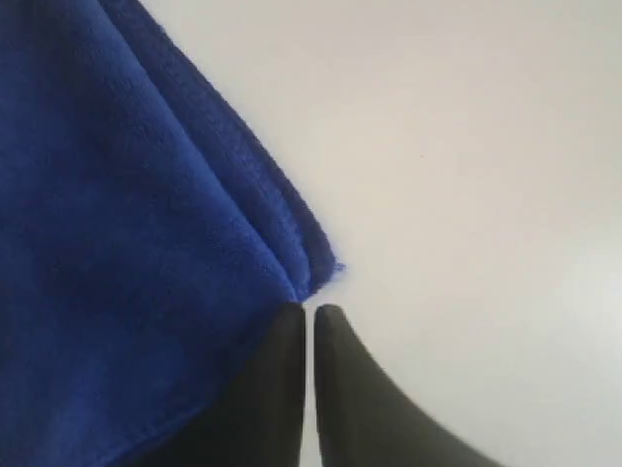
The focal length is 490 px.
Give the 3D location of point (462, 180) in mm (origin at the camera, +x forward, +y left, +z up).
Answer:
(179, -55, 19)

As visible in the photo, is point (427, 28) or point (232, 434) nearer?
point (232, 434)

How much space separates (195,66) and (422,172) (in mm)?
92

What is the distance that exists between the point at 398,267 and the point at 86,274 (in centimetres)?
10.8

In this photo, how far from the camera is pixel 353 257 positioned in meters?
0.176

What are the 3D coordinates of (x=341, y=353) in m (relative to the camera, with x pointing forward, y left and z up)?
(0.092, -0.006, -0.022)

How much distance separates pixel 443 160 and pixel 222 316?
0.096 m

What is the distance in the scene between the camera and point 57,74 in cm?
17.0

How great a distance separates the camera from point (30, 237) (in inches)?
6.56

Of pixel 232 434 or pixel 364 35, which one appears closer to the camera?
pixel 232 434

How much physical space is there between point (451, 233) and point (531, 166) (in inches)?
1.51

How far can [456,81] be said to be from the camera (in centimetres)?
18.1

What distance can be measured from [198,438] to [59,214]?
129mm

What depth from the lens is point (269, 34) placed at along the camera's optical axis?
0.593 ft

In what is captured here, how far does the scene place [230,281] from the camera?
167mm

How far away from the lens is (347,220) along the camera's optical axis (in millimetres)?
177

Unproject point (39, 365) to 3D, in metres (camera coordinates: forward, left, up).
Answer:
(0.163, 0.088, -0.043)

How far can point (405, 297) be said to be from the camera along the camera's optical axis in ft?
0.576

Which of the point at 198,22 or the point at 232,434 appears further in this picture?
the point at 198,22

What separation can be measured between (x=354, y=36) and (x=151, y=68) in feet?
0.246

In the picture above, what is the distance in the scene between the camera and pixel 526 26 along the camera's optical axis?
7.19 inches
